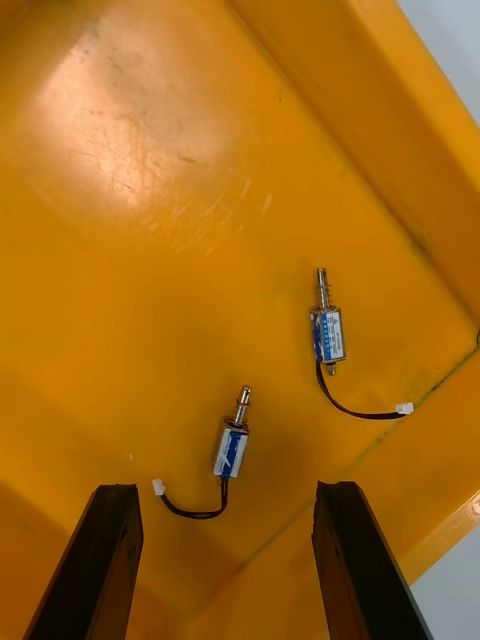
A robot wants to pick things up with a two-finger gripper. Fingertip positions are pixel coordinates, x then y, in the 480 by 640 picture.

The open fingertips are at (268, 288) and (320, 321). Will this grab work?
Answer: No

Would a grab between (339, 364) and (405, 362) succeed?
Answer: No

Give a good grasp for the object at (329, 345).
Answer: [[292, 316], [351, 310]]

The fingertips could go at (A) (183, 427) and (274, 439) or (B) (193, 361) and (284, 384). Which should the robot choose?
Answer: A

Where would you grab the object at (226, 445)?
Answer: [[195, 446], [255, 456]]

